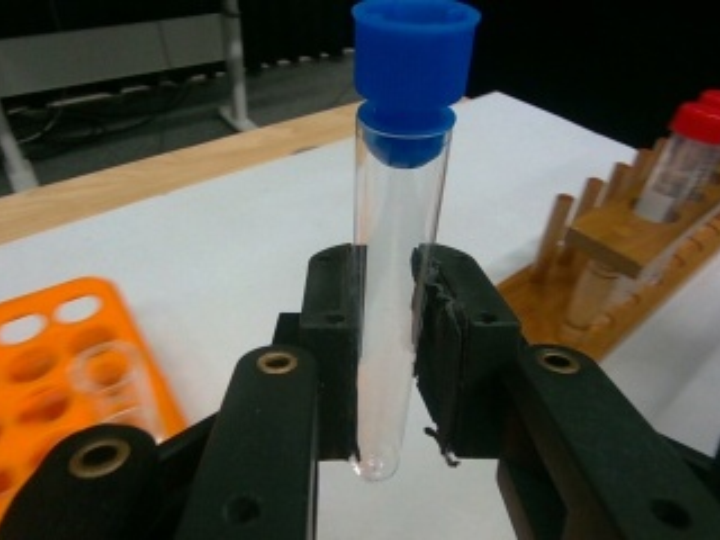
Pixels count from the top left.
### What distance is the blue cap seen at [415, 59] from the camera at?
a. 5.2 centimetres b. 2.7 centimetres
a

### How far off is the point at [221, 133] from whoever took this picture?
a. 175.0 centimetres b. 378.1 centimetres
a

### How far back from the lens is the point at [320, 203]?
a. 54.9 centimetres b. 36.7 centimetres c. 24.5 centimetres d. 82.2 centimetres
b

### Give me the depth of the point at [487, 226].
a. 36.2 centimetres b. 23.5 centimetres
a

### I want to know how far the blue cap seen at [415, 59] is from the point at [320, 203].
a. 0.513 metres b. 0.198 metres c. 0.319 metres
c

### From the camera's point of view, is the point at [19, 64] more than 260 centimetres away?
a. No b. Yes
a

